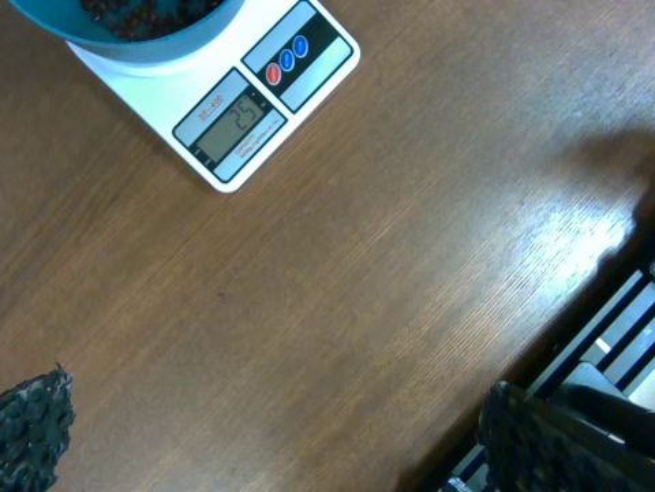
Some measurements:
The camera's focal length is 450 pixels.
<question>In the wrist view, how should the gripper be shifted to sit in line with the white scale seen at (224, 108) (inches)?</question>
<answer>1.7 to the left; 0.8 up</answer>
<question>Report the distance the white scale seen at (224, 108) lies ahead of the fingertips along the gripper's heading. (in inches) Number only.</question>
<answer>10.5</answer>
